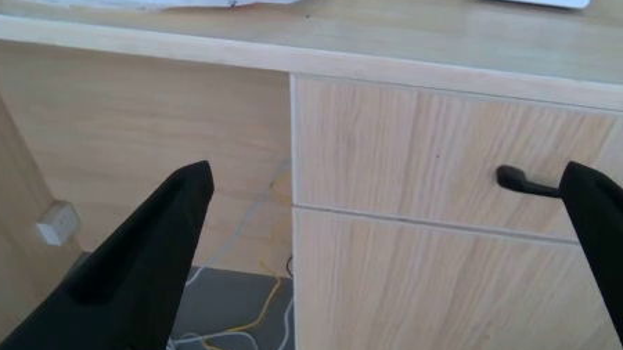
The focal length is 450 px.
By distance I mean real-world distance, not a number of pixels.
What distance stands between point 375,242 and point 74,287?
335mm

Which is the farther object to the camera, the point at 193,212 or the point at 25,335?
the point at 193,212

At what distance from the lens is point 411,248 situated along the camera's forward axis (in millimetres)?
399

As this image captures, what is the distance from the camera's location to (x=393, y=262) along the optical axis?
0.417 metres

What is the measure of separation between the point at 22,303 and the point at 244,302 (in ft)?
1.722

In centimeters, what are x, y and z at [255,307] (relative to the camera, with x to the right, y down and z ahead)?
(-14.3, 34.4, 118.0)

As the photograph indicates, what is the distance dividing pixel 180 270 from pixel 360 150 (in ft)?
0.800

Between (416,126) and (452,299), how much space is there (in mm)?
209

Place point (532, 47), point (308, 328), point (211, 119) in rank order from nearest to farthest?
point (532, 47) → point (308, 328) → point (211, 119)

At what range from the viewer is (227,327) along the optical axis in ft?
3.785

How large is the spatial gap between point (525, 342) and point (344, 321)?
0.658ft

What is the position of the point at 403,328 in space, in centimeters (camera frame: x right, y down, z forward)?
(10.2, 17.1, 49.1)

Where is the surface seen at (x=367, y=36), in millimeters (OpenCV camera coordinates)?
(40, -97, 323)

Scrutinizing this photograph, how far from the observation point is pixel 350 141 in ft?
1.115

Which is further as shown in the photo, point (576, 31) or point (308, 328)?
point (308, 328)

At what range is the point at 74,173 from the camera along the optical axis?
44.84 inches

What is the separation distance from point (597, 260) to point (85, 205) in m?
1.276

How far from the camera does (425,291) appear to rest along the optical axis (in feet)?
1.440

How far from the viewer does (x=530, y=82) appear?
288 millimetres

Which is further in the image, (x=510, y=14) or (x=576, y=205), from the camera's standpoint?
(x=510, y=14)

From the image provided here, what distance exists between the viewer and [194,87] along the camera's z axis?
913 millimetres

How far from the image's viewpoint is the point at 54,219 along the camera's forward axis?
116.3cm

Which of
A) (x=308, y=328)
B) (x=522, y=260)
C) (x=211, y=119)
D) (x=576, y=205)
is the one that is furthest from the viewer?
(x=211, y=119)
